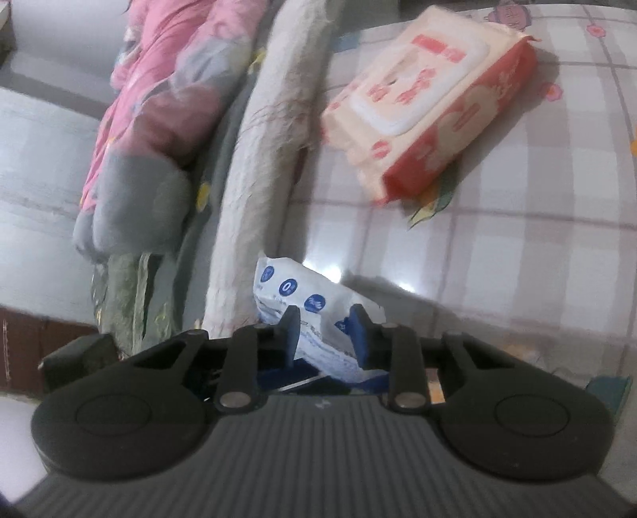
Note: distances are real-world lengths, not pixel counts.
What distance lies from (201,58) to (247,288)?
0.41 meters

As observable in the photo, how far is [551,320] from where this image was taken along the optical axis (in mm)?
149

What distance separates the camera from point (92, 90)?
2400 mm

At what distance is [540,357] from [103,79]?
426.3cm

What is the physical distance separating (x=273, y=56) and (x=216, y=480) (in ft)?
1.51

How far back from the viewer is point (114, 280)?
1.865ft

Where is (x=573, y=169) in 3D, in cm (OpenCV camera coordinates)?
(17.4, -5.7, 14.9)

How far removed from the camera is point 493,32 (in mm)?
152

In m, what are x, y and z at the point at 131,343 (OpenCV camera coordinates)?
(-0.422, 0.202, 0.537)

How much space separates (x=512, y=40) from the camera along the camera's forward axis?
0.14 m

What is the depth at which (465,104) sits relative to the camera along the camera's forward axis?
0.17 meters

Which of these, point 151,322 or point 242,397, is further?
point 151,322

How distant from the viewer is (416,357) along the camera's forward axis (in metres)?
0.07

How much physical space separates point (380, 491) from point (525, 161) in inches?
8.72

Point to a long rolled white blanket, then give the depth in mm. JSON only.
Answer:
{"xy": [262, 159], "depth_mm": 297}

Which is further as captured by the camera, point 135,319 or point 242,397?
point 135,319

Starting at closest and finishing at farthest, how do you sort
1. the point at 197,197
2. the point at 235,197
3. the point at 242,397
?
the point at 242,397
the point at 235,197
the point at 197,197

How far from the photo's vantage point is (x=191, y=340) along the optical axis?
80 mm
